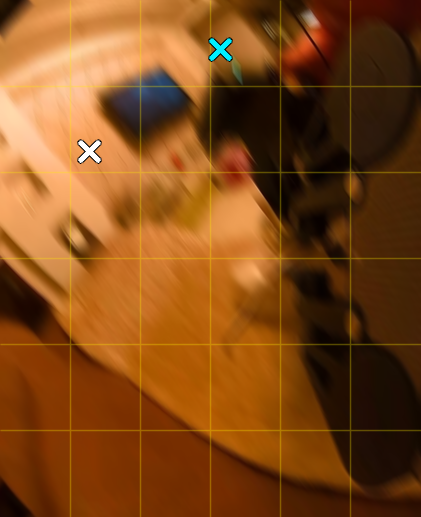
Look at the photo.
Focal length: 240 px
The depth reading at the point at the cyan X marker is 3.03m.
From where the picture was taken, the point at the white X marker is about 1.66m away.
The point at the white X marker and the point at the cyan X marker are 3.22m apart.
